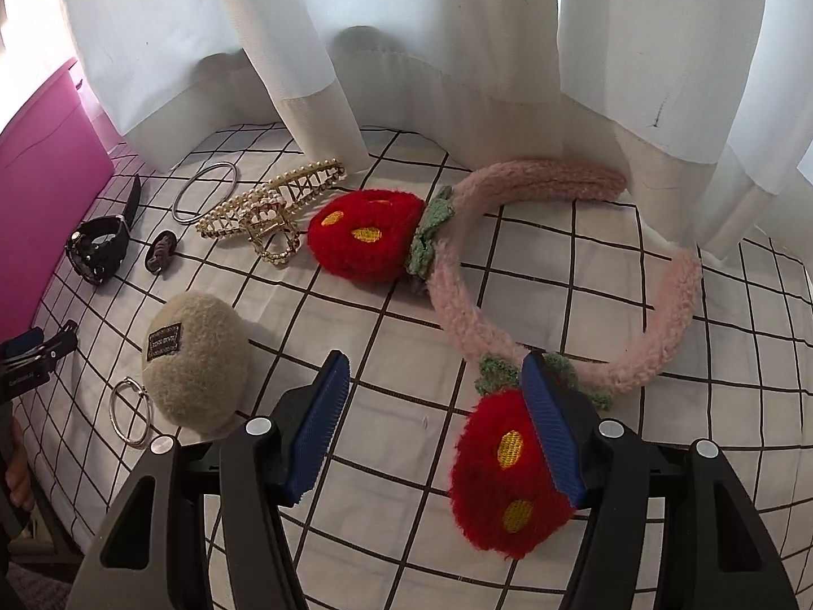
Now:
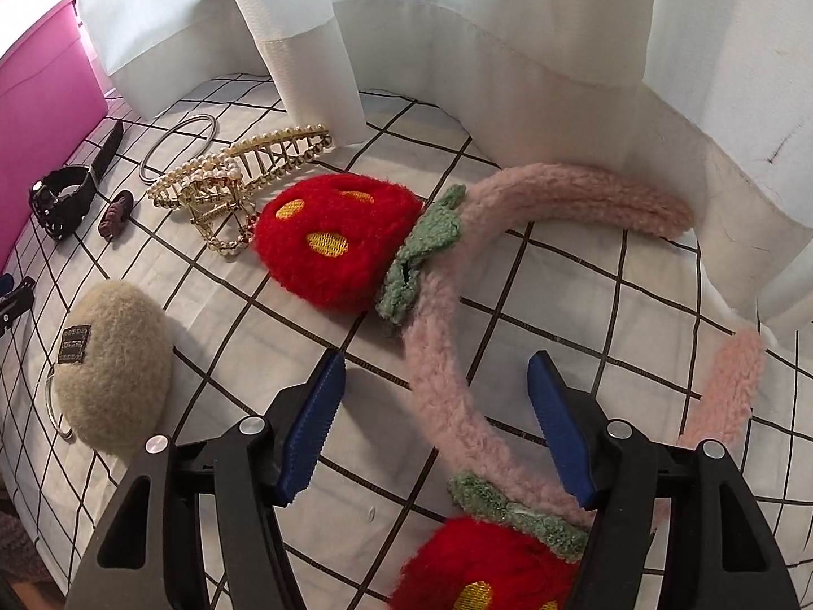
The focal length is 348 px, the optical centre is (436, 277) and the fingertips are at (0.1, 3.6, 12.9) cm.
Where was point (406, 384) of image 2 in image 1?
[434, 323]
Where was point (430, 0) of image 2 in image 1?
[402, 52]
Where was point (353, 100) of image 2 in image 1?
[356, 136]
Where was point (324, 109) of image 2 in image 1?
[335, 146]
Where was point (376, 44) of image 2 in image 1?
[364, 90]
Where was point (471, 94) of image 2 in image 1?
[443, 121]
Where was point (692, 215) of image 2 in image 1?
[623, 179]
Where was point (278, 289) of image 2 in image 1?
[328, 279]
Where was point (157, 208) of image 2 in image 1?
[204, 239]
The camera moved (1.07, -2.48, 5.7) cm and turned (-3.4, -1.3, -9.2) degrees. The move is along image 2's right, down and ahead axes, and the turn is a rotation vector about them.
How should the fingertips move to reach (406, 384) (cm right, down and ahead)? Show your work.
Same point in image 1: (434, 323)
Lens distortion: small
With the camera's turn undone = (434, 323) rotated by (3.4, 1.3, 9.2) degrees = (436, 302)
Disparity in y = 302 - 384 = -82 px
Pixels from centre = 302 - 277 = 25 px
Depth = (focal length · move down - pixels from centre · move ahead) / disparity = (348 · (-2.48) - 25 · 5.7) / (-82) = (-863.04 - 142.5) / (-82) = -1005.54 / (-82) = 12.3 cm
Right of the camera ≈ -1.1 cm
Down from the camera ≈ 3.9 cm
Offset = (right, down, depth) - fingertips = (-1.1, 3.9, 12.3) - (0.1, 3.6, 12.9) = (-1.2, 0.3, -0.6) cm
Would closing now pinch that exact spot? yes
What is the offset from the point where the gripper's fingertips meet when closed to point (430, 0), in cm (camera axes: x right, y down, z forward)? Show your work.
Same point in image 1: (402, 52)
Lens distortion: too large to triangulate
Depth by eye ≈ 14.3 cm
Right of the camera ≈ -0.3 cm
Down from the camera ≈ -14.9 cm
Offset = (right, down, depth) - fingertips = (-0.3, -14.9, 14.3) - (0.1, 3.6, 12.9) = (-0.4, -18.5, 1.4) cm
Would closing now pinch that exact spot? no
